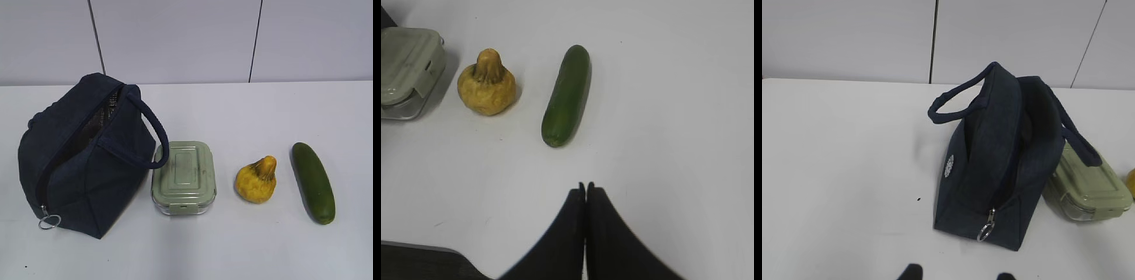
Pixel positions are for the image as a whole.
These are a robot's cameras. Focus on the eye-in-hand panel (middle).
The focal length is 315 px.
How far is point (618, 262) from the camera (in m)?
0.073
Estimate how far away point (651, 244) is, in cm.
32.7
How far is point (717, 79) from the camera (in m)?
0.459
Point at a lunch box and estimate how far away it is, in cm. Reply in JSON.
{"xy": [406, 71], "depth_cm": 39.6}
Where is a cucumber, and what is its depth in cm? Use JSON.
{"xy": [566, 94], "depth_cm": 39.8}
